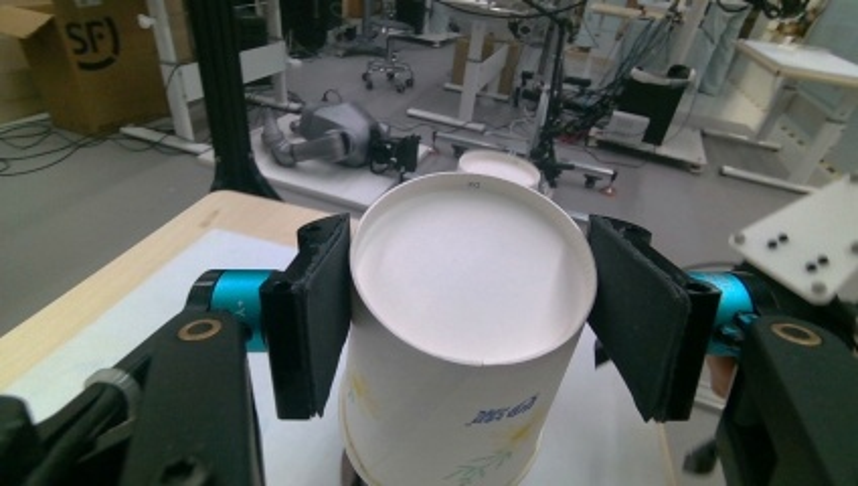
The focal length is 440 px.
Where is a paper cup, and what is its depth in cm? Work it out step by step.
Location: (474, 268)
Edge pixels: (353, 324), (575, 340)
Size in pixels = sqrt((575 - 353)^2 + (340 - 324)^2) = 223 px
Physical size ≈ 4.3 cm
Distance = focal length * physical size / size in pixels = 440 * 4.3 / 223 = 8.5 cm
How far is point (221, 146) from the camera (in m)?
1.264
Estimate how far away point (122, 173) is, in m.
1.805
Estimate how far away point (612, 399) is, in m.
0.389
